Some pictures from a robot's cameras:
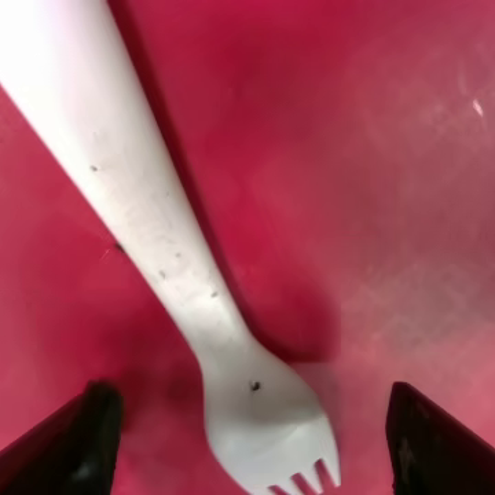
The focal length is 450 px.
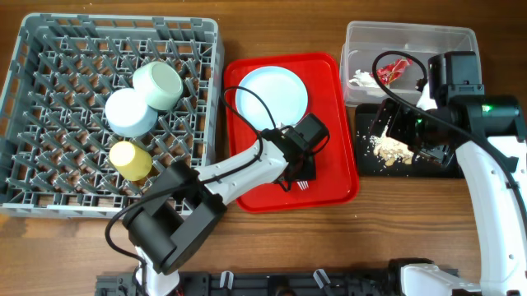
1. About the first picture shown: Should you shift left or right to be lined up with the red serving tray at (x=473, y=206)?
Right.
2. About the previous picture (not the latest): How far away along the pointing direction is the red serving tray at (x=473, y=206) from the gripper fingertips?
2.5 cm.
